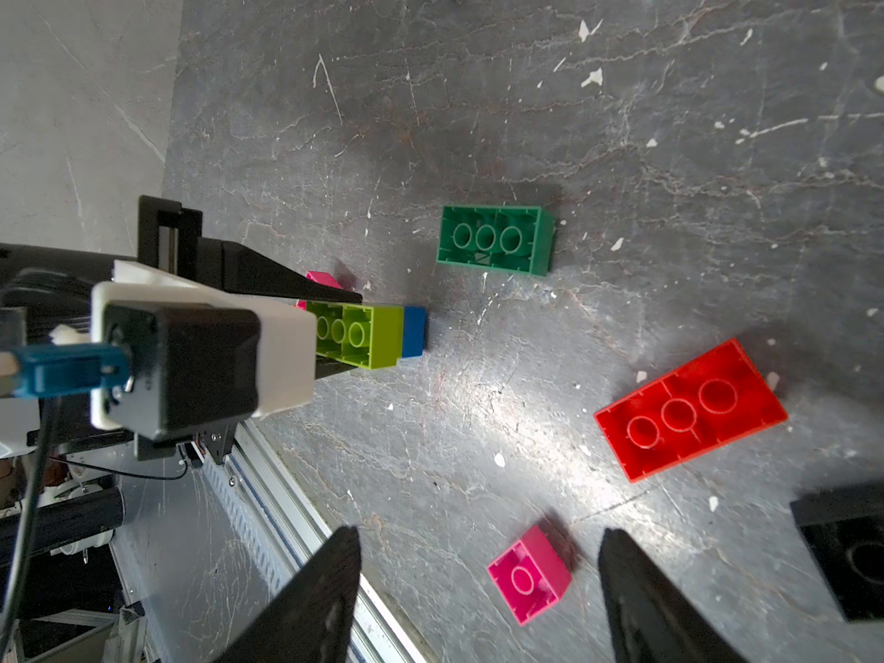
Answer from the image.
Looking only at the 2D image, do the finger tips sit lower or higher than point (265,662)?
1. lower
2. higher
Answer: 2. higher
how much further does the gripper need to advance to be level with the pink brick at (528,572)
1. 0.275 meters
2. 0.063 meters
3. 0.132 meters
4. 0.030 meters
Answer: 2. 0.063 meters
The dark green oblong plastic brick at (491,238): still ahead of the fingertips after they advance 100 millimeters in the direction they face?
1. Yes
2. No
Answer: 1. Yes
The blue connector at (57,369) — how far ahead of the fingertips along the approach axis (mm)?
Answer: 9 millimeters.
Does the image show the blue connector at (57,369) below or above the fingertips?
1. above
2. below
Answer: 1. above
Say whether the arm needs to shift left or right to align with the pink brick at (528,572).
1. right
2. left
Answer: 1. right
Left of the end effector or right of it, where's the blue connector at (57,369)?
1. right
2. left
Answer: 2. left
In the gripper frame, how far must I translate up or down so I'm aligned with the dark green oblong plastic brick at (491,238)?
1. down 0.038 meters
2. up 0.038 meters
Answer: 2. up 0.038 meters
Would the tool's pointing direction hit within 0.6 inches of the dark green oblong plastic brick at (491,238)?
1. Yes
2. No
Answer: 2. No
